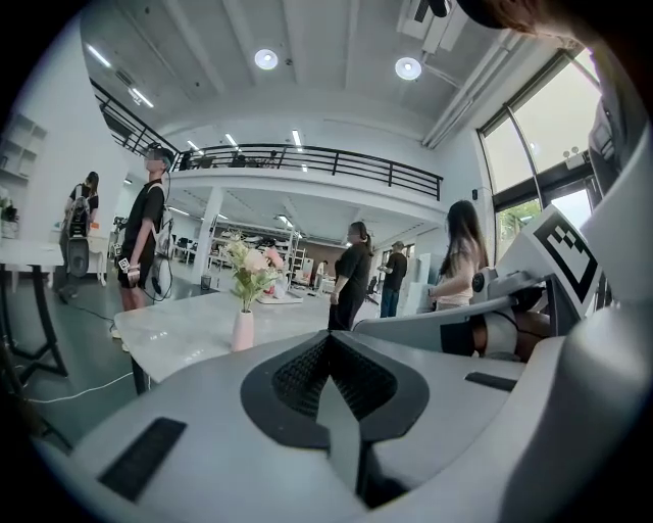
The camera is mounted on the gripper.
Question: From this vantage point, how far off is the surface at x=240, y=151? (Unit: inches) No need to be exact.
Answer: 133

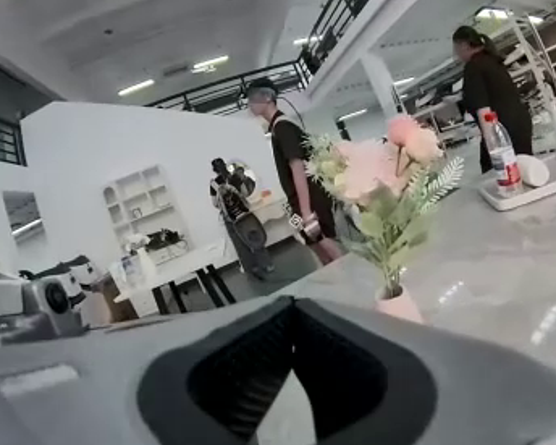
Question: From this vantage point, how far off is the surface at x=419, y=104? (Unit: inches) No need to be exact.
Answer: 112

